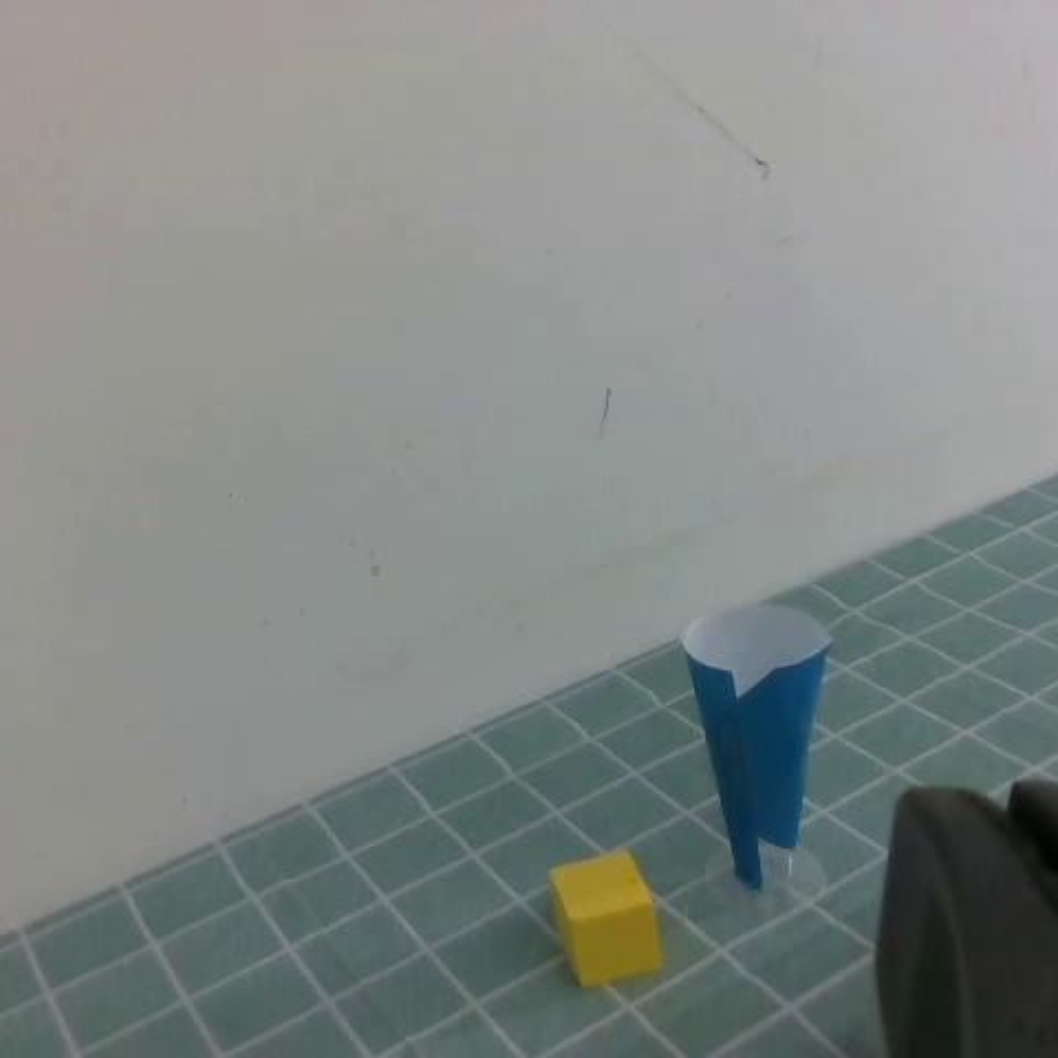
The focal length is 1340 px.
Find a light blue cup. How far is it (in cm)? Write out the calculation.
Position in the image: (752, 655)
Edge pixels: (749, 608), (798, 825)
Size in pixels = sqrt((798 - 749)^2 + (825 - 608)^2) = 222 px
Real size: about 10.0 cm
Depth = focal length * real size / size in pixels = 1340 * 10.0 / 222 = 60.4 cm
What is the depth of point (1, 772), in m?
0.633
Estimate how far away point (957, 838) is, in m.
0.102
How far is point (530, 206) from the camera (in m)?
0.678
